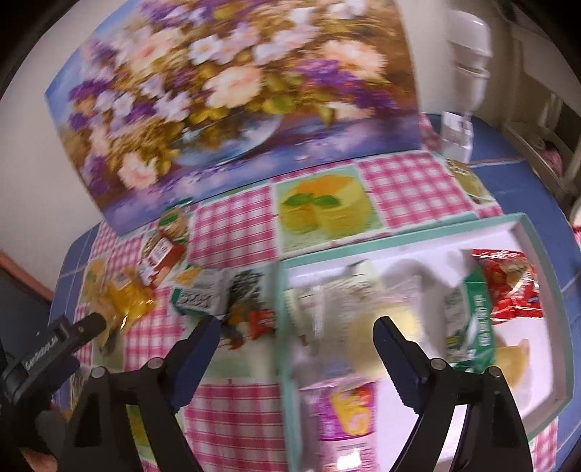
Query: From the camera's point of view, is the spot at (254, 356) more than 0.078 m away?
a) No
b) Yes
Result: b
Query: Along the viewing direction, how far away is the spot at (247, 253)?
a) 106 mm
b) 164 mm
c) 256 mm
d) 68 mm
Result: c
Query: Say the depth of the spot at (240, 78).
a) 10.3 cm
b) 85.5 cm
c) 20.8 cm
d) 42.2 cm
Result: c
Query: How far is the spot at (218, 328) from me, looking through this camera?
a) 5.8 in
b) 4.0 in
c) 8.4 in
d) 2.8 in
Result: b
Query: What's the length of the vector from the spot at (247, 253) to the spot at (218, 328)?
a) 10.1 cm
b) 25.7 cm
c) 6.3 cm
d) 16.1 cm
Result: d
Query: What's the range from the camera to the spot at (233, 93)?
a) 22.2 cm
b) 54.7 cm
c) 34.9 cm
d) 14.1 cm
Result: a
